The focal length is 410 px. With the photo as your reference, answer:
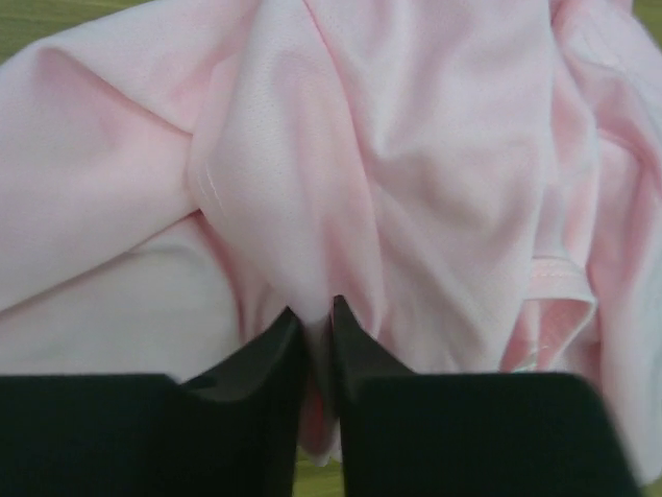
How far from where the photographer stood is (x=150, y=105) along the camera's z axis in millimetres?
132

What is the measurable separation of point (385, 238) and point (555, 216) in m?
0.066

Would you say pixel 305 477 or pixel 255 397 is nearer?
pixel 255 397

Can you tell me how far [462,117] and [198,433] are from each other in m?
0.125

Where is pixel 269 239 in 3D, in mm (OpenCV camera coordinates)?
(-19, -3, 129)

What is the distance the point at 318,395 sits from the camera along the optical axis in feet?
0.451

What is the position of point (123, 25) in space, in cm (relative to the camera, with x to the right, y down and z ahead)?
(-6.5, -7.0, 12.8)

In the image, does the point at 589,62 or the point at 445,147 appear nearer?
the point at 445,147

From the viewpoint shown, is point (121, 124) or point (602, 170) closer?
point (121, 124)

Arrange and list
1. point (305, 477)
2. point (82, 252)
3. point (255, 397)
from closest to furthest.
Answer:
1. point (255, 397)
2. point (82, 252)
3. point (305, 477)

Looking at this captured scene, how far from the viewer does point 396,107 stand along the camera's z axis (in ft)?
0.451

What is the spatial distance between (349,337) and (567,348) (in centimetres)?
12.8

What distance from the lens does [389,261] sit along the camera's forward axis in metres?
0.148

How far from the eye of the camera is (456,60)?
137 mm

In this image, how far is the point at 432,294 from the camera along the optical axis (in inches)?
5.64

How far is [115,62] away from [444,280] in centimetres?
12.6

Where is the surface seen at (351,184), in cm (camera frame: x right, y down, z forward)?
(0.7, -2.2, 14.4)

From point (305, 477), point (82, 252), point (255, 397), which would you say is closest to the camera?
point (255, 397)

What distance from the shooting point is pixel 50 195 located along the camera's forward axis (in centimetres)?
12.6

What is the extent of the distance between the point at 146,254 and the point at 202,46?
0.073m

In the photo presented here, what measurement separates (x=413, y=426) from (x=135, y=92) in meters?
0.134

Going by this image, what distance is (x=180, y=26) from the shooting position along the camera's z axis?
0.134m

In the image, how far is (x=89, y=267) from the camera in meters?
0.133
